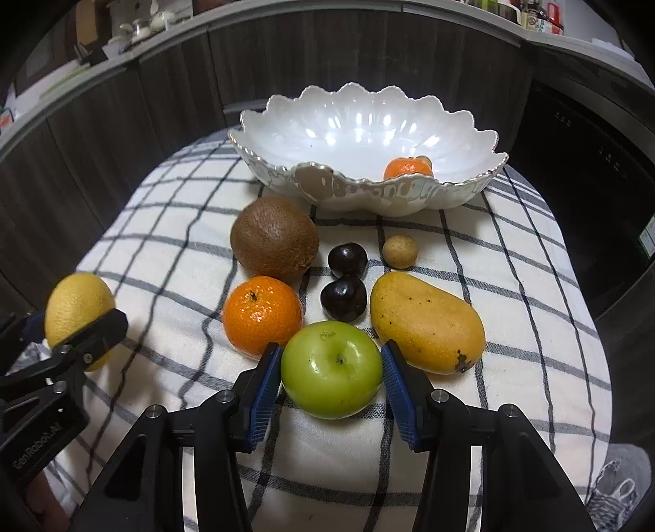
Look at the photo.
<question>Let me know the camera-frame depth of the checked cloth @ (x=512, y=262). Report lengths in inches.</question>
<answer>7.3 in</answer>
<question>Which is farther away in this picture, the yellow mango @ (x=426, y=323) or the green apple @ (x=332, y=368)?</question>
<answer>the yellow mango</answer>
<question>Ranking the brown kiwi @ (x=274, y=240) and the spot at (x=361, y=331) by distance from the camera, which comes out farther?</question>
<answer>the brown kiwi @ (x=274, y=240)</answer>
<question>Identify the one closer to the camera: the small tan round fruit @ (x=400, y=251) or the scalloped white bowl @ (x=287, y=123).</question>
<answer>the small tan round fruit</answer>
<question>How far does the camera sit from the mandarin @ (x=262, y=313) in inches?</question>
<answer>4.9 in</answer>
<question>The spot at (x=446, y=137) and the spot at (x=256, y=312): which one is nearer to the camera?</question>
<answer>the spot at (x=256, y=312)</answer>
